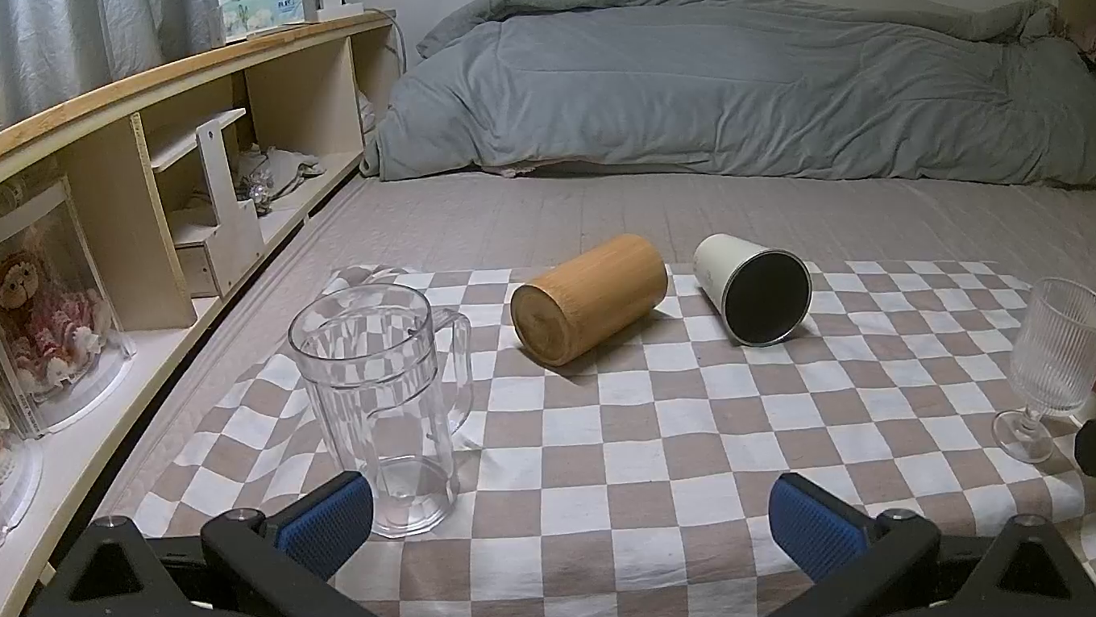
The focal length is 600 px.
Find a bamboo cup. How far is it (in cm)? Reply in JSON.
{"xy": [574, 306], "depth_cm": 44.3}
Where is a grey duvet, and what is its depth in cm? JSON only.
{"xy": [717, 81], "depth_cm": 109.4}
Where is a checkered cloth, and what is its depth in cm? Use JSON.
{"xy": [610, 514], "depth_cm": 34.6}
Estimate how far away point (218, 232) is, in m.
0.624
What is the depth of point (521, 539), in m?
0.332
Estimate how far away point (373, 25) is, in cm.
116.5
